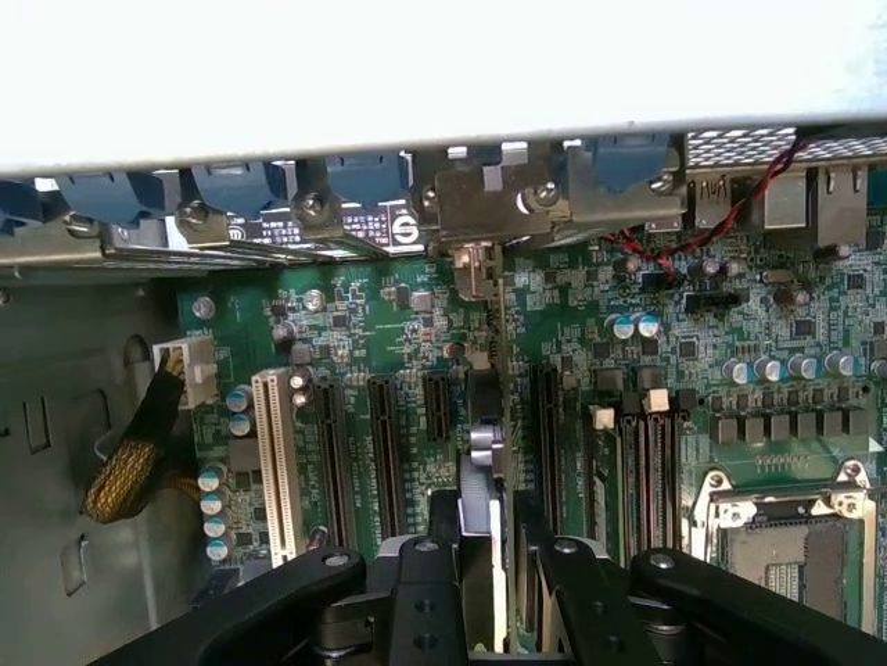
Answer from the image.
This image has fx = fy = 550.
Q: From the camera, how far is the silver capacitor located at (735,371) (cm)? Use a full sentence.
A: From the viewpoint of this photo, the silver capacitor located at (735,371) is 20.4 cm away.
